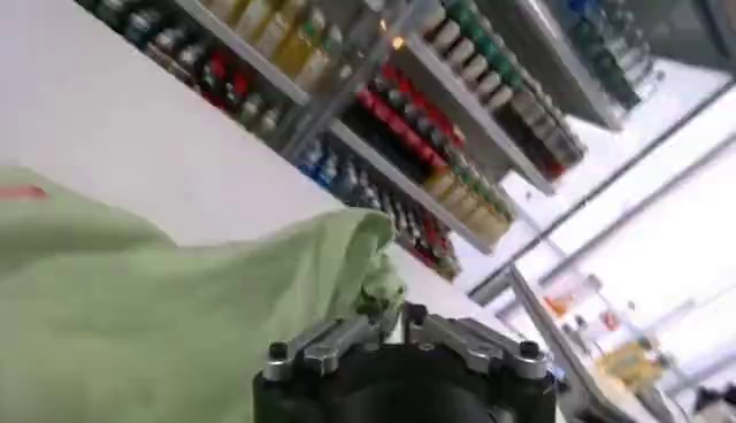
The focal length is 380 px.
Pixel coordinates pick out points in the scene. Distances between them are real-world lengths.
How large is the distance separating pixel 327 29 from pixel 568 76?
912mm

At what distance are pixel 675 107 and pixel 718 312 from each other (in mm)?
1922

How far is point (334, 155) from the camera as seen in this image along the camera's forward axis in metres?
1.451

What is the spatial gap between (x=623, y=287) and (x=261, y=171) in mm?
3134

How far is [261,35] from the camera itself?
1.100 m

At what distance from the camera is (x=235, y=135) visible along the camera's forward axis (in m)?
0.495

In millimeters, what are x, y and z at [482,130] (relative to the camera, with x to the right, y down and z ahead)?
(502, -380, 1676)

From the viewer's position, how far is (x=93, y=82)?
0.356 m

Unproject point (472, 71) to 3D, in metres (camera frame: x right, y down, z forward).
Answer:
(0.346, -0.485, 1.268)

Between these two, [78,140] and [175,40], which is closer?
[78,140]

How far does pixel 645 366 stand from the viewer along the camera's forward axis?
1279 mm

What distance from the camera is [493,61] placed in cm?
127.4

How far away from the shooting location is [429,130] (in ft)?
4.391

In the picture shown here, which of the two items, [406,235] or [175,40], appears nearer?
[175,40]

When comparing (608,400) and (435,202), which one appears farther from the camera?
(435,202)

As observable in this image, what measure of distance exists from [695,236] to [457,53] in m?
2.523

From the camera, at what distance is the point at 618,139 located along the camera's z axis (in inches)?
84.12
